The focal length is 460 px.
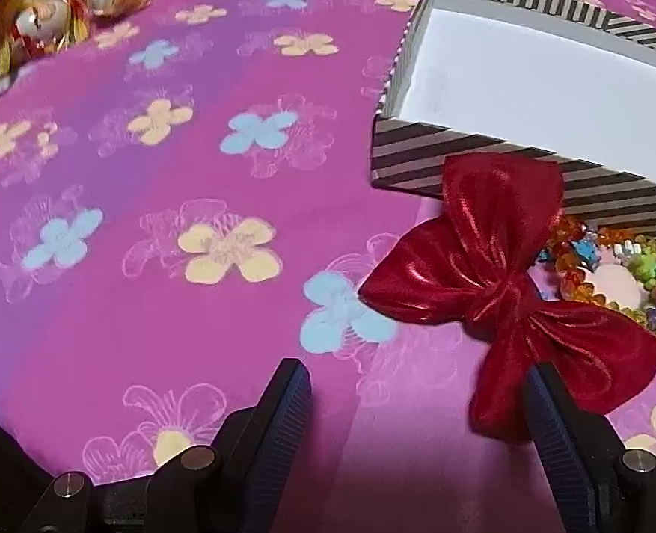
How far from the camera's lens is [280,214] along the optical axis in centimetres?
19.3

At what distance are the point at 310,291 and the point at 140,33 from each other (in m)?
0.286

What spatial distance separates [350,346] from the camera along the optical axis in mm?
156

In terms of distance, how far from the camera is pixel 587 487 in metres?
0.066

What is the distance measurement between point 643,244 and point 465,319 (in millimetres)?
95

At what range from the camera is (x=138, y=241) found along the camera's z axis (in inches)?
7.37

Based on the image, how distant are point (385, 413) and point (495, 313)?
0.158 ft

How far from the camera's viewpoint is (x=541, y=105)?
24.2cm

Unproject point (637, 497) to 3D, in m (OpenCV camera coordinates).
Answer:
(0.051, 0.041, 0.059)

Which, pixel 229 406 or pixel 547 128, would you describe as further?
pixel 547 128

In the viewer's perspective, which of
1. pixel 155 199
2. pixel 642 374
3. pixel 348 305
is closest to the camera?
pixel 642 374

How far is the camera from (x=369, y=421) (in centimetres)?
14.0

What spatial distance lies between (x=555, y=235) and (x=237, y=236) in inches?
5.05

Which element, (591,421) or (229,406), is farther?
(229,406)

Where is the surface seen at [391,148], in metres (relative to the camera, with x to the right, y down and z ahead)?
(0.025, -0.047, 0.180)

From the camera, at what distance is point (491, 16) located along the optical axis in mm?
312

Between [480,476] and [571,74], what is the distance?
274 mm

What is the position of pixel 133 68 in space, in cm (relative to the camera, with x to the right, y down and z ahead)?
(-14.1, -13.4, 28.0)

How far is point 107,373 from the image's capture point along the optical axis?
151 millimetres

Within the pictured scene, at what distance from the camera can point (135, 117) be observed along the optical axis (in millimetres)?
243

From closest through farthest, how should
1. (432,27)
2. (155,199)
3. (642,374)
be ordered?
(642,374), (155,199), (432,27)

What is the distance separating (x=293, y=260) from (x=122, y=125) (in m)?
0.145

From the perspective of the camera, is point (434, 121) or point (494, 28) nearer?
point (434, 121)
